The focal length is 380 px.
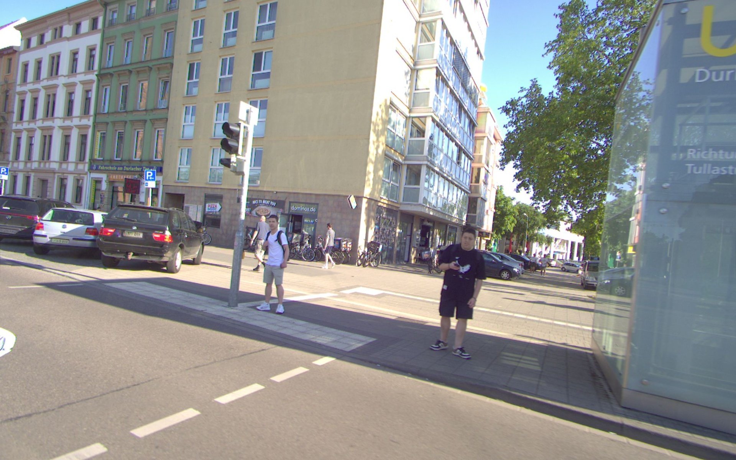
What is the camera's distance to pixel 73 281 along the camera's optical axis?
25.9ft

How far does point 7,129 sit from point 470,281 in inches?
1923

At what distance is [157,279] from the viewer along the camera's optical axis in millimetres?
9420

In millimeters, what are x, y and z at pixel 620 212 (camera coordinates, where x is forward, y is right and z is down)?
(5139, 3413, -365)

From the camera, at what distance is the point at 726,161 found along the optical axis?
3.62 metres

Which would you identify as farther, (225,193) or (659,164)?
(225,193)

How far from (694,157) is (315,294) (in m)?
7.83

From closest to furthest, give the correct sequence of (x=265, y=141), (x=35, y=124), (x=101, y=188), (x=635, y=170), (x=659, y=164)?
(x=659, y=164), (x=635, y=170), (x=265, y=141), (x=101, y=188), (x=35, y=124)

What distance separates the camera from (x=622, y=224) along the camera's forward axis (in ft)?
16.1

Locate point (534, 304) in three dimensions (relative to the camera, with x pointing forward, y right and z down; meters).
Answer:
(11.45, 4.98, 1.88)

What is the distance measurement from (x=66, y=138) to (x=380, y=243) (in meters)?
30.2

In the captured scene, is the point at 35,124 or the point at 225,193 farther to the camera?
the point at 35,124

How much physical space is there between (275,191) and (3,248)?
11373 mm

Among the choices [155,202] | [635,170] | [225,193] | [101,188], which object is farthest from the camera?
[101,188]

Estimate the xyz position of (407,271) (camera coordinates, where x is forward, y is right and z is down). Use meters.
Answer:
(18.60, 1.86, 1.49)

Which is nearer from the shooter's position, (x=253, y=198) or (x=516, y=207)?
(x=253, y=198)

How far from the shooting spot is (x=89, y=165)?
29613mm

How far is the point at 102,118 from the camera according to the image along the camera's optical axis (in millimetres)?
29122

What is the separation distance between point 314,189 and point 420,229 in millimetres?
9476

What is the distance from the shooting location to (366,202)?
741 inches

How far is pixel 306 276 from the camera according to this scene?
13.2 m

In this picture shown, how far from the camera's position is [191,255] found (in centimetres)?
1208

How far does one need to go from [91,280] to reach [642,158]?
1007 centimetres
